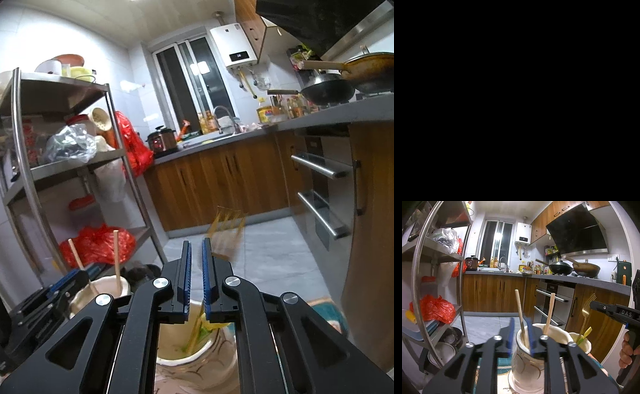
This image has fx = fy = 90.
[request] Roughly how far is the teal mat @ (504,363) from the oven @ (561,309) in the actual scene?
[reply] about 0.654 metres
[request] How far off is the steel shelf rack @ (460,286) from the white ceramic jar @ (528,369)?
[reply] about 0.808 metres
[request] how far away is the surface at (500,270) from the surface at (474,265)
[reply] about 0.561 metres
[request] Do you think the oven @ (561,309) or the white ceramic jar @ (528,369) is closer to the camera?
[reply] the white ceramic jar
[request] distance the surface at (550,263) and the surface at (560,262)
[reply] about 0.735 metres
